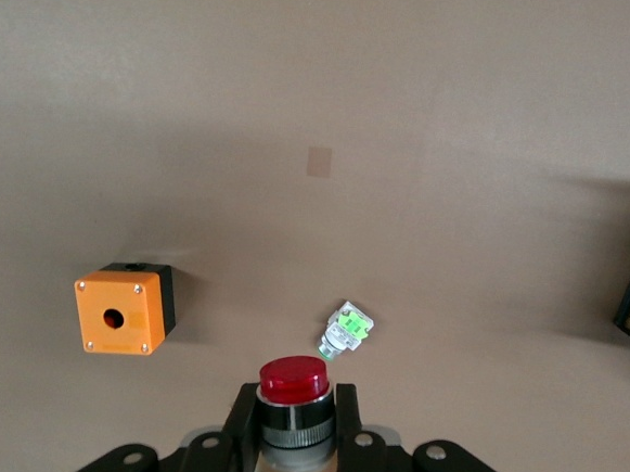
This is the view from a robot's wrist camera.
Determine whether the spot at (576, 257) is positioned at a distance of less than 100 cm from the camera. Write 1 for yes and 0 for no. 1
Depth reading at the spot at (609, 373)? 45.7 cm
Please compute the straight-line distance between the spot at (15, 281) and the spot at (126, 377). 16.7 cm
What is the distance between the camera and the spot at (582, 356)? 45.5 cm
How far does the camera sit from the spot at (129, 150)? 44.1 cm
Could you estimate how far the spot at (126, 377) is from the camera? 50.6 cm
